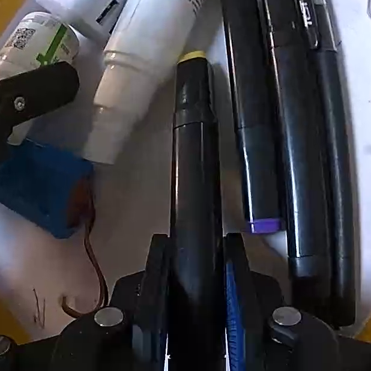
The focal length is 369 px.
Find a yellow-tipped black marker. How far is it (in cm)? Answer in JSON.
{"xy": [195, 228], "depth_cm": 10.3}
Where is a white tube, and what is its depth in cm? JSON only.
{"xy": [149, 47], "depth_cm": 13.3}
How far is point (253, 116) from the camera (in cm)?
12.5
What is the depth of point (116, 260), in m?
0.14
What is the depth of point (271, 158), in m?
0.12
